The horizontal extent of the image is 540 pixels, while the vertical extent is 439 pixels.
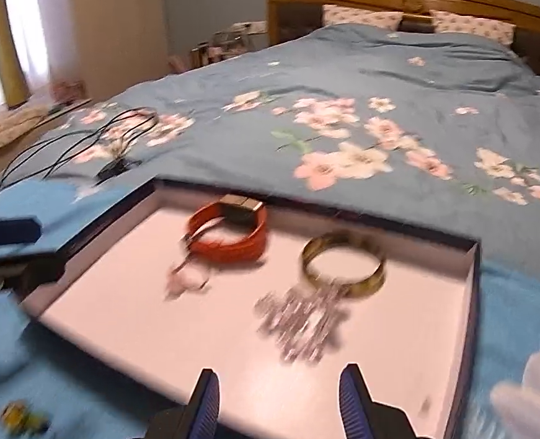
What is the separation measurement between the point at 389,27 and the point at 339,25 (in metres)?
0.259

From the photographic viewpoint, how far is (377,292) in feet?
0.816

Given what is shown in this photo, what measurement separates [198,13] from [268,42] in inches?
25.65

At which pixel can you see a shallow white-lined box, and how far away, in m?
[399,353], 0.206 m

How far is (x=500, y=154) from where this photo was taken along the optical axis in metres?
0.711

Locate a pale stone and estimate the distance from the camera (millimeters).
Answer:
(185, 281), 272 millimeters

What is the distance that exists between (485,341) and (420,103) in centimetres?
84.1

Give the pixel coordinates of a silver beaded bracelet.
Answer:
(303,322)

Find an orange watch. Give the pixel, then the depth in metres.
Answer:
(229, 229), 0.327 metres

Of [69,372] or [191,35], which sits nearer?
[69,372]

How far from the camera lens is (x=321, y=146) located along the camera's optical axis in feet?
1.915

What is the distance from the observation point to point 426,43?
5.205 ft

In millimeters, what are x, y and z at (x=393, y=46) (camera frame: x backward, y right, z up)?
(-1603, 563, 834)

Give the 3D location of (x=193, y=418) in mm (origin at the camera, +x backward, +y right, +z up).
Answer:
(-84, -20, -49)

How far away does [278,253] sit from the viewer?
0.964 feet

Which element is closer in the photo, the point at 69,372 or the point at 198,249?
the point at 69,372

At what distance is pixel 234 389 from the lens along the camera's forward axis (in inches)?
7.65

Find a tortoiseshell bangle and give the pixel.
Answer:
(343, 263)

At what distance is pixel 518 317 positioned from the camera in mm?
215

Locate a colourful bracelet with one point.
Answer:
(24,418)

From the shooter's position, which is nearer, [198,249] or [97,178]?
[198,249]

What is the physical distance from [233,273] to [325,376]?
0.109 metres

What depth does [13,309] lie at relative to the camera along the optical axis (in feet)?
0.861
